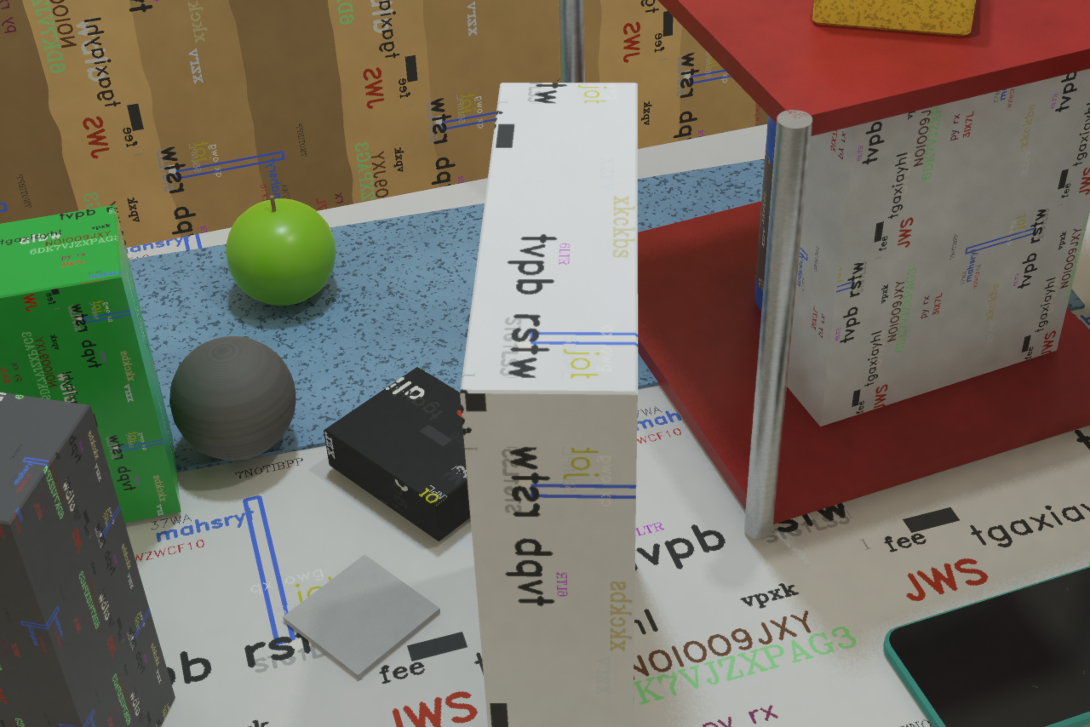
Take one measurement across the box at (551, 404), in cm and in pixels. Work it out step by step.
Actual size ≈ 5.4 cm
Edge pixels: (461, 404), (637, 404)
Size in the image = 637 - 461 = 176 px
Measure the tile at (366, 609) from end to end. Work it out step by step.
Actual size ≈ 5.5 cm
Edge pixels: (319, 649), (402, 581)
Size in the image = sqrt((402 - 319)^2 + (649 - 581)^2) = 107 px
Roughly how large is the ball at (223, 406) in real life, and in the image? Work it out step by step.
Actual size ≈ 6.5 cm
Edge pixels: (188, 442), (276, 354)
Size in the image = sqrt((276 - 188)^2 + (442 - 354)^2) = 124 px
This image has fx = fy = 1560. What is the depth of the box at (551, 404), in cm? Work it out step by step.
Distance = focal length * actual size / size in the image = 1560 * 5.4 / 176 = 47.9 cm
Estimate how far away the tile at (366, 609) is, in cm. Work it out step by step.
Distance = focal length * actual size / size in the image = 1560 * 5.5 / 107 = 80.2 cm
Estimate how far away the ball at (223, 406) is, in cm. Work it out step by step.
Distance = focal length * actual size / size in the image = 1560 * 6.5 / 124 = 81.8 cm
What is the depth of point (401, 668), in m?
0.74
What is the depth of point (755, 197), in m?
1.03
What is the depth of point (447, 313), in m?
0.94
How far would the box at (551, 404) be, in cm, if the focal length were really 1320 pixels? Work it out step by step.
Distance = focal length * actual size / size in the image = 1320 * 5.4 / 176 = 40.5 cm
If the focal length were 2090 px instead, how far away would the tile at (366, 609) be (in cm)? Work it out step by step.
Distance = focal length * actual size / size in the image = 2090 * 5.5 / 107 = 107.4 cm
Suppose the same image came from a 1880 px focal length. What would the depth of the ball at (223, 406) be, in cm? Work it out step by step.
Distance = focal length * actual size / size in the image = 1880 * 6.5 / 124 = 98.5 cm
